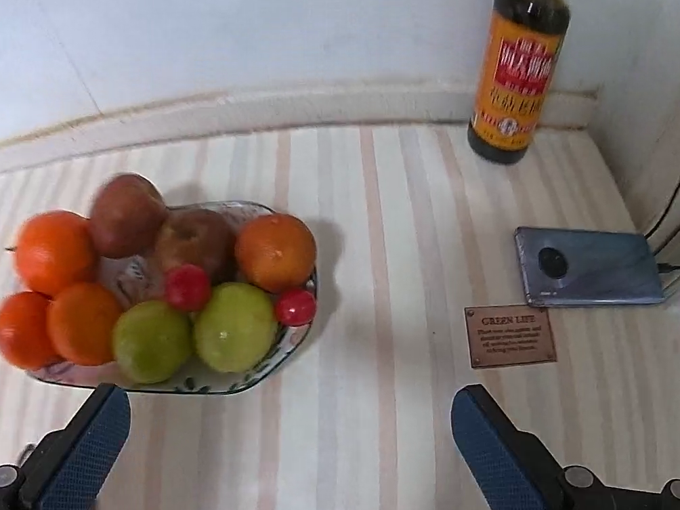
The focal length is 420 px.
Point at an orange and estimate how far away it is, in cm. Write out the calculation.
Location: (275, 247)
Endpoints: (238, 264), (314, 240)
Span in pixels = sqrt((314 - 238)**2 + (264 - 240)**2) = 80 px
Actual span ~ 5.3 cm
Depth = focal length * actual span / span in pixels = 420 * 5.3 / 80 = 27.8 cm
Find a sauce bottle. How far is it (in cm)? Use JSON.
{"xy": [530, 17], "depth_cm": 22.7}
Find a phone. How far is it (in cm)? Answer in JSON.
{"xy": [568, 268], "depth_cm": 29.5}
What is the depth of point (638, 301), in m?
0.272
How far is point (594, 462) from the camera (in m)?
0.227
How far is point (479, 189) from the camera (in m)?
0.351
